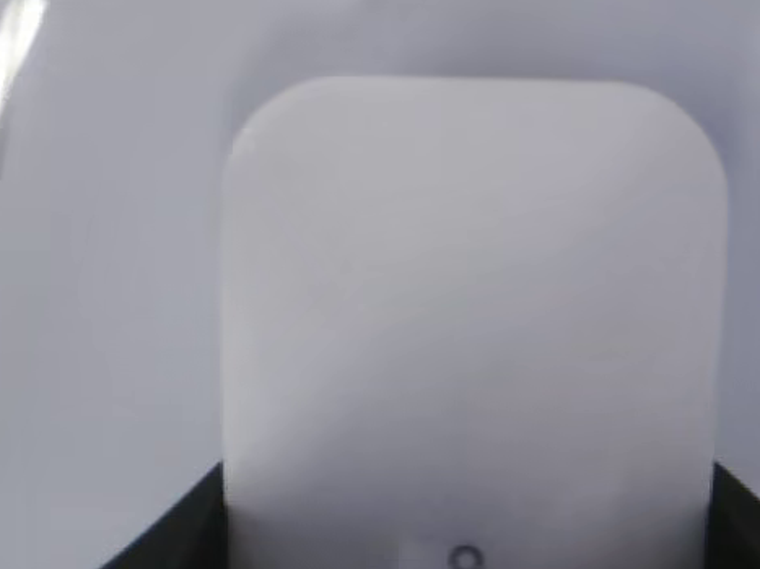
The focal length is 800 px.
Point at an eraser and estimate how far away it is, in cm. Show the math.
Pixel: (469, 296)
Endpoints: (223, 415), (715, 415)
Size in the image = 715 - 223 = 492 px
Real size ≈ 6.4 cm
Depth = focal length * real size / size in the image = 800 * 6.4 / 492 = 10.4 cm
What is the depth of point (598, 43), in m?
0.13
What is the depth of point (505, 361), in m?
0.10
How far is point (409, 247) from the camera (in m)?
0.10
